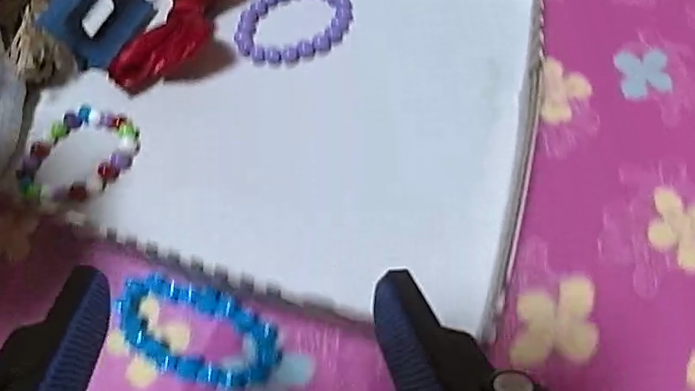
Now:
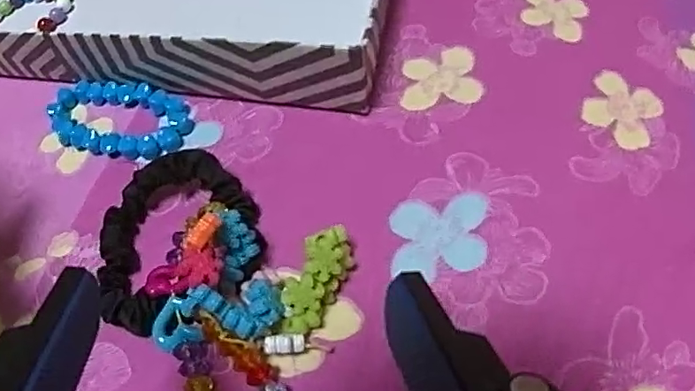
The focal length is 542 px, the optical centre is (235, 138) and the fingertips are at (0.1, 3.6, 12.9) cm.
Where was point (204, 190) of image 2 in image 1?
out of view
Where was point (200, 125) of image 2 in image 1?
[289, 356]
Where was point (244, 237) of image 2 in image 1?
out of view
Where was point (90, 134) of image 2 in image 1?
[163, 351]
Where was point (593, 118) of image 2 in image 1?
out of view
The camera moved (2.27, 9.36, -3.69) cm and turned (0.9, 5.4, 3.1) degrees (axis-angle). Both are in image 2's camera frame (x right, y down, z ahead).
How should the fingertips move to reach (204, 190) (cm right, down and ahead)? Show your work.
Match in image 1: out of view, so can't triangulate
Depth by eye ≈ 20.3 cm
Right of the camera = (x − centre x) × depth ÷ focal length = (204 − 235) × 20.3 ÷ 542 = -1.2 cm
Down from the camera = (y − centre y) × depth ÷ focal length = (190 − 138) × 20.3 ÷ 542 = 1.9 cm
From the fingertips = (right, down, depth) − fingertips = (-1.2, 1.9, 20.3) − (0.1, 3.6, 12.9) = (-1.3, -1.7, 7.4) cm
Is that point where the fingertips would close? no
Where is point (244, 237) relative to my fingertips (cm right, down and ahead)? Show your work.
Match in image 1: out of view, so can't triangulate
Depth by eye ≈ 17.5 cm
Right of the camera = (x − centre x) × depth ÷ focal length = (244 − 235) × 17.5 ÷ 542 = 0.3 cm
Down from the camera = (y − centre y) × depth ÷ focal length = (237 − 138) × 17.5 ÷ 542 = 3.2 cm
From the fingertips = (right, down, depth) − fingertips = (0.3, 3.2, 17.5) − (0.1, 3.6, 12.9) = (0.2, -0.4, 4.6) cm
Is that point where the fingertips would close? no
